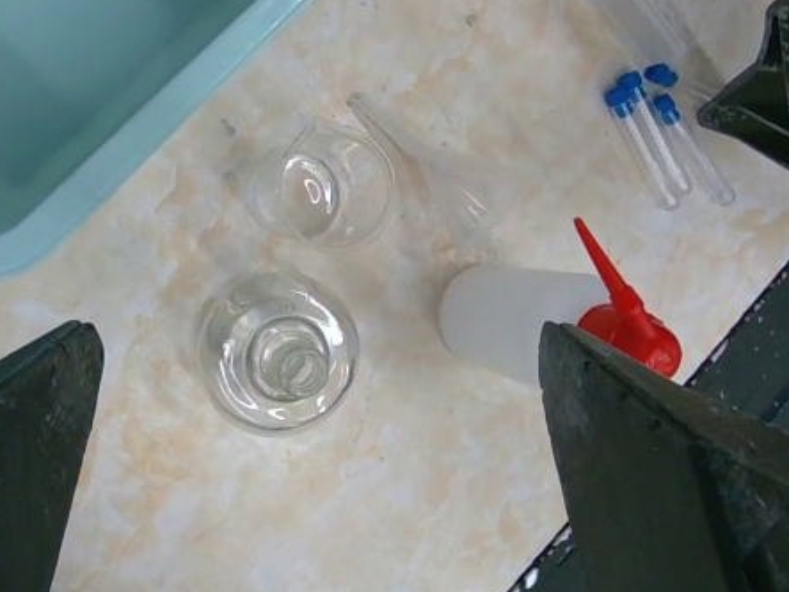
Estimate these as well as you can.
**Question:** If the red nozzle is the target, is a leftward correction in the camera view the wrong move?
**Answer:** yes

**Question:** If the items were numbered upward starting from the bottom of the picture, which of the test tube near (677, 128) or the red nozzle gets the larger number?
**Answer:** the test tube

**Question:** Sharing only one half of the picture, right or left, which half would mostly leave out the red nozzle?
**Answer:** left

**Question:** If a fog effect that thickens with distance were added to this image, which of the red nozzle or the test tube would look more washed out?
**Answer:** the test tube

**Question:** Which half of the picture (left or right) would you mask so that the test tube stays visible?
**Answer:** left

